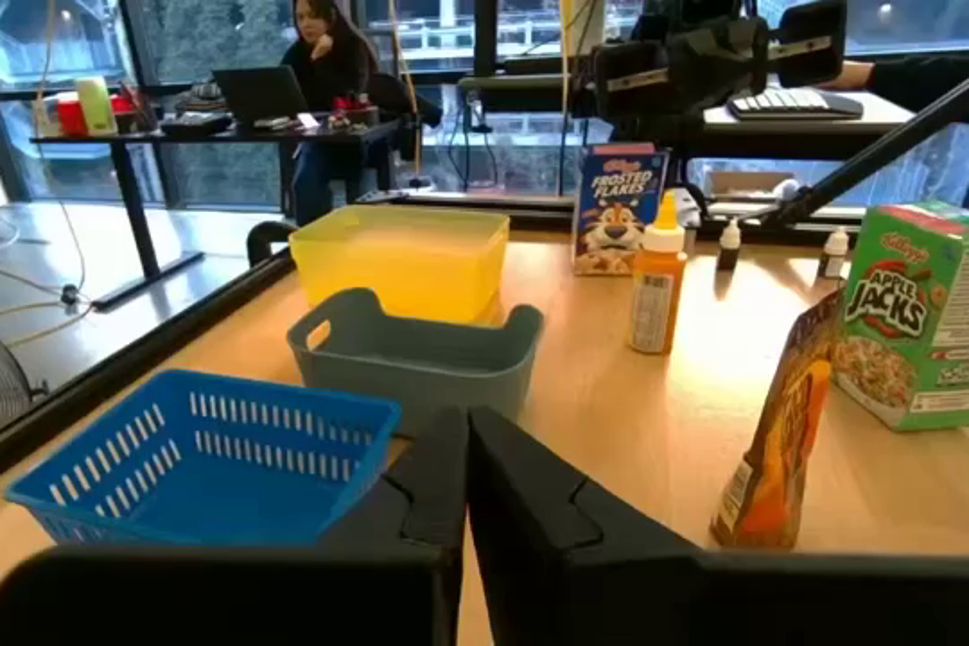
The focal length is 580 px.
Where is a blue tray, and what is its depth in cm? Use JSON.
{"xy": [225, 460], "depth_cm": 35.0}
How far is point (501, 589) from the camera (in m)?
0.08
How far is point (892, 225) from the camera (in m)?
0.34
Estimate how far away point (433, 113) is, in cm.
254.4
